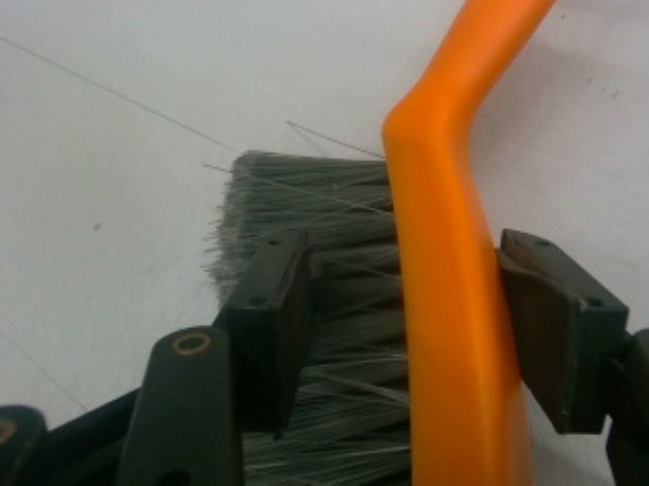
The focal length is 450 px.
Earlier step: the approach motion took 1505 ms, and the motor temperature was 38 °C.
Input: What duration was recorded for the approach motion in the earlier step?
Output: The approach motion was recorded as taking 1505 ms.
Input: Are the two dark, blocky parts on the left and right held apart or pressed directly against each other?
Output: They are held apart, with an item between them.
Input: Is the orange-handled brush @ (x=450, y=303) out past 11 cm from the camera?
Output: no
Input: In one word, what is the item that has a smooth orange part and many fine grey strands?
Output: Brush
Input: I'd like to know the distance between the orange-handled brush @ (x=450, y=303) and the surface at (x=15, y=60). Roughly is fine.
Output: Close to 23 cm.
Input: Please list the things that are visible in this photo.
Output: The photo shows an orange-handled brush with grey bristles, the dark jaws of a gripper, and a pale surface.
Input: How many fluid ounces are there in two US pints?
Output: There are 32 US fluid ounces in two US pints.
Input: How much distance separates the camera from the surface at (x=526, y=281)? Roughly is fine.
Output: Close to 8 cm.
